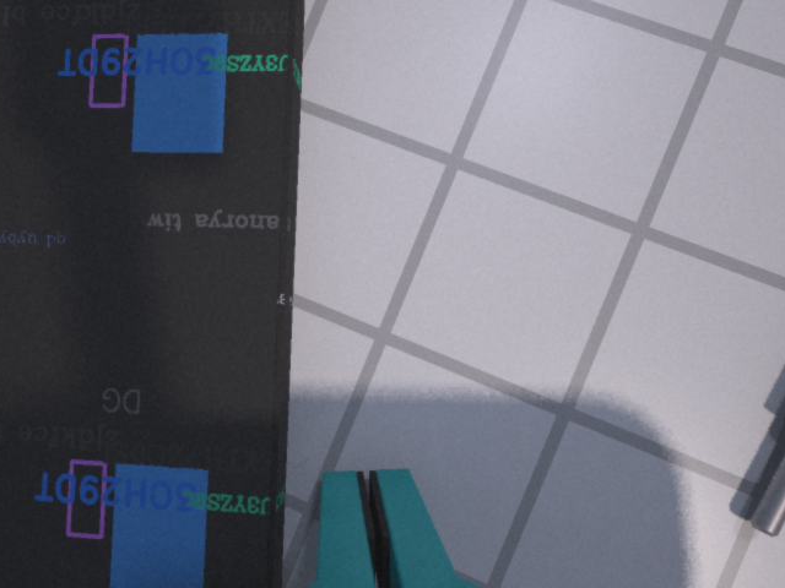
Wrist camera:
- how far is the book off the gripper centerline, left or right? Give it in inches.
- It comes to 2.2 inches to the left.
- Is the arm lined up on the spot at [314, 260], give or take 0.9 inches?
- Nope.
- find the forward offset of the book from the fingertips along the gripper's pointing direction
Give it in inches.
- I'd say 0.5 inches.
